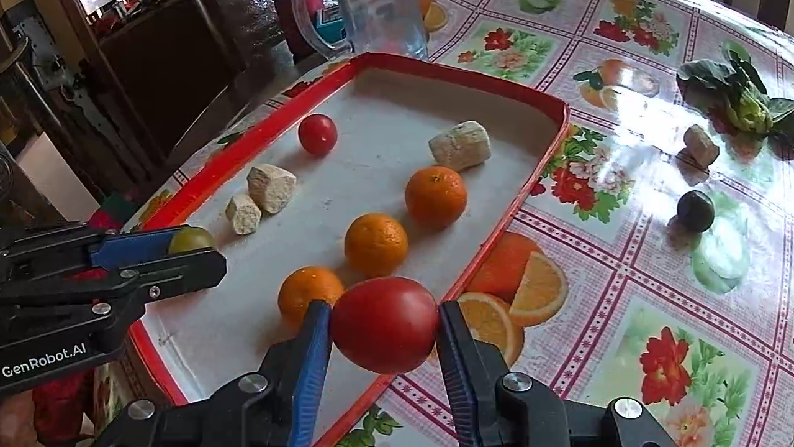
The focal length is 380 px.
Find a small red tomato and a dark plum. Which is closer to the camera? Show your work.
Small red tomato: pixel (318, 134), depth ~ 27.9 cm
Dark plum: pixel (695, 211), depth ~ 17.5 cm
Comparison: 17.5 < 27.9
Answer: dark plum
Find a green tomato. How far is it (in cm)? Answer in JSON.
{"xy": [191, 239], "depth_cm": 16.4}
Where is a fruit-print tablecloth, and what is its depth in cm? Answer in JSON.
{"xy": [650, 344], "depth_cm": 15.1}
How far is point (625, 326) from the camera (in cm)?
16.2
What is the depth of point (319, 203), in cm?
26.2
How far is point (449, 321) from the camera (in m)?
0.104
